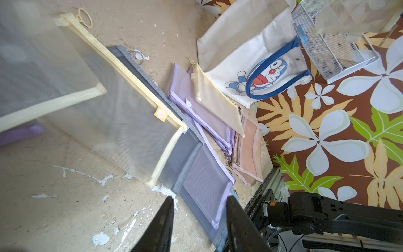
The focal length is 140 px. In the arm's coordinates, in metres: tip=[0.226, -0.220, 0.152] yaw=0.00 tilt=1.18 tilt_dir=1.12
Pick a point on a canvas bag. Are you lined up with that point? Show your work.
Canvas bag: at (239, 55)
Where the gripper would land if lowered vertically: (120, 206)
Gap right in the picture ~ 0.161 m
Gap up in the picture ~ 0.318 m
Picture right, in the arm's axes = (cos(yaw), sin(yaw)) = (cos(0.00), sin(0.00)) = (1.000, 0.000)
Picture up, in the arm's axes = (-sin(yaw), cos(yaw)) = (0.000, 1.000)
Move = gap right * picture right + gap up * picture up = 0.161 * (1.000, 0.000) + 0.318 * (0.000, 1.000) = (0.161, 0.318) m
Goal = tip + move = (0.226, -0.220) + (0.161, 0.318) = (0.387, 0.098) m
Distance to move = sqrt(0.161**2 + 0.318**2) = 0.356 m
Lined up (within 0.02 m)? 0.356 >= 0.02, so no
